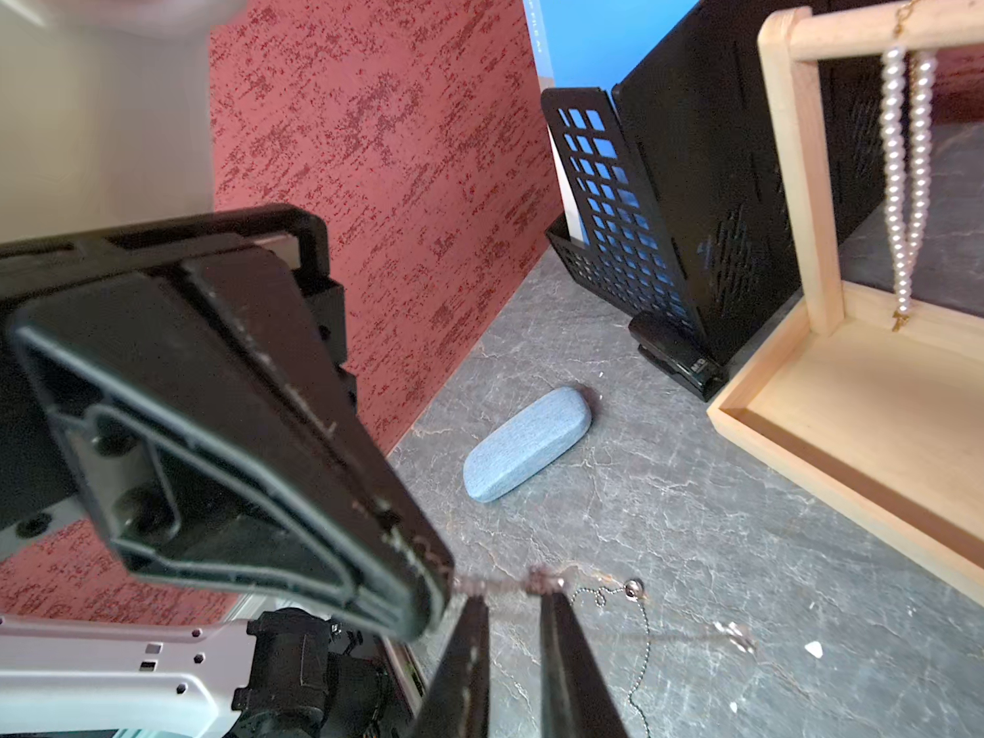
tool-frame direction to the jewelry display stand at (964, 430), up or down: down
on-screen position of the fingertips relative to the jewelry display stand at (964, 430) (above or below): below
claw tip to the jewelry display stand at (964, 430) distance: 14.5in
